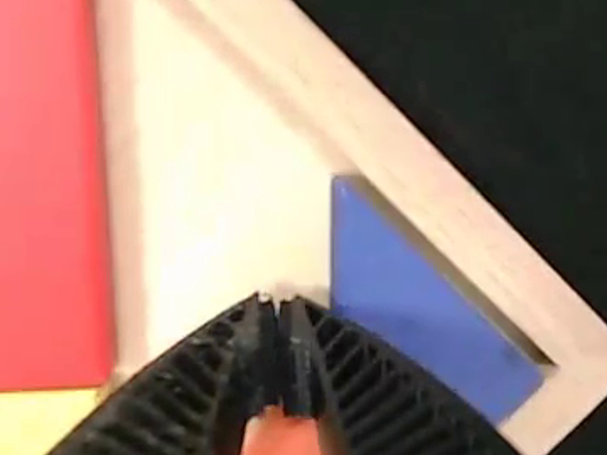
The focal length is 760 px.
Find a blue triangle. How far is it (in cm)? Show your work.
Position in the image: (388, 289)
Opposite edges: (332, 238), (509, 411)
Apparent size = sqrt((509 - 332)**2 + (411 - 238)**2) = 248 px
Physical size ~ 4.3 cm
Depth = focal length * physical size / apparent size = 760 * 4.3 / 248 = 13.2 cm
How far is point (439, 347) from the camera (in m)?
0.13
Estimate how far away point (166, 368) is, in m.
0.11
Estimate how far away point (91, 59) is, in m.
0.11
